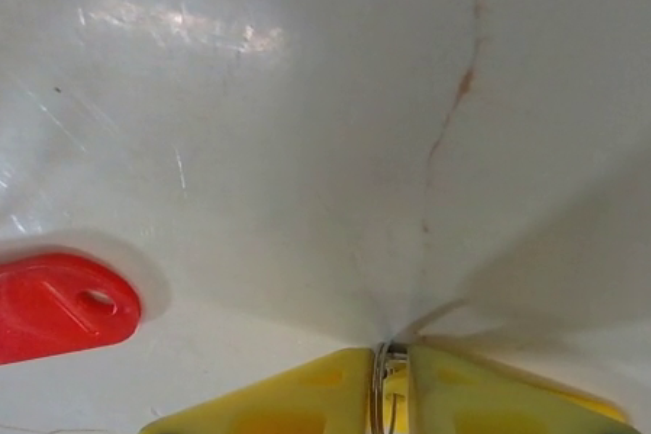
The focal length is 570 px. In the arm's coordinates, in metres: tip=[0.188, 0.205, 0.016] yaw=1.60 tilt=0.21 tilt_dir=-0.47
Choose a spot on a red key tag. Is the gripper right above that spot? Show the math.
Red key tag: pixel (25, 309)
Where the gripper would land: (394, 348)
Gap right in the picture ≈ -0.065 m
Gap up in the picture ≈ 0.004 m
Picture right, in the arm's axes = (cos(yaw), sin(yaw)) = (cos(1.60), sin(1.60)) = (-0.029, 1.000)
Picture up, in the arm's axes = (-sin(yaw), cos(yaw)) = (-1.000, -0.029)
Move = gap right * picture right + gap up * picture up = -0.065 * (-0.029, 1.000) + 0.004 * (-1.000, -0.029) = (-0.002, -0.065) m
Target = tip + move = (0.188, 0.205) + (-0.002, -0.065) = (0.186, 0.140) m
Distance to move = sqrt((-0.002)^2 + (-0.065)^2) = 0.065 m
Lined up (within 0.02 m)? 0.065 >= 0.02, so no
